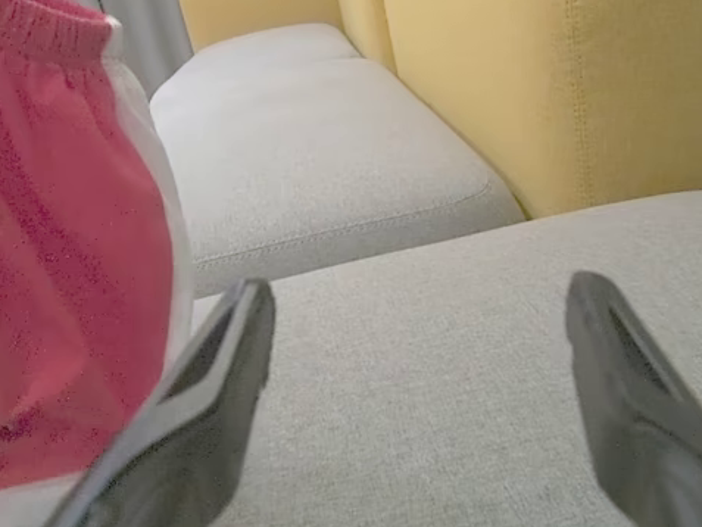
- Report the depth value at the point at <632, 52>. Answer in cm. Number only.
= 61.2
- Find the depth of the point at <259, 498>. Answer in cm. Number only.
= 30.4
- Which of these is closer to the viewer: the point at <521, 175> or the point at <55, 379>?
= point at <55, 379>
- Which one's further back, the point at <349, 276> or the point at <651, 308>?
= point at <349, 276>
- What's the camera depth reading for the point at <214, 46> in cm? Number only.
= 278.2
